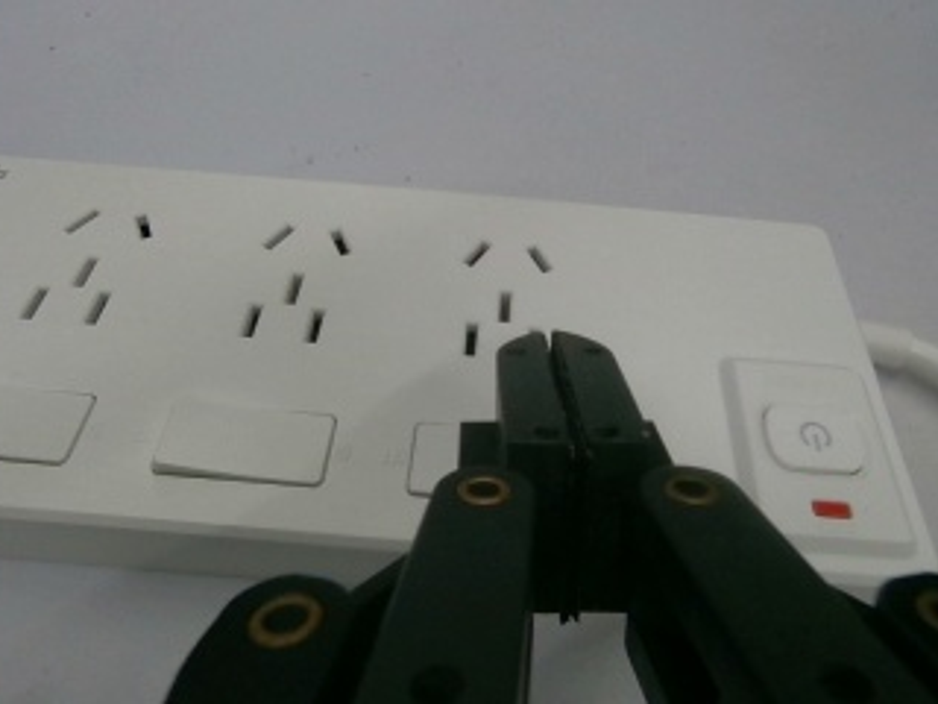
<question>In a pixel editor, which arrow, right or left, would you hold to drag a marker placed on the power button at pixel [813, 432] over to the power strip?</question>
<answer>left</answer>
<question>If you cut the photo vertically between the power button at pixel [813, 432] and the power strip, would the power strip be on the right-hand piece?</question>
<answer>no</answer>
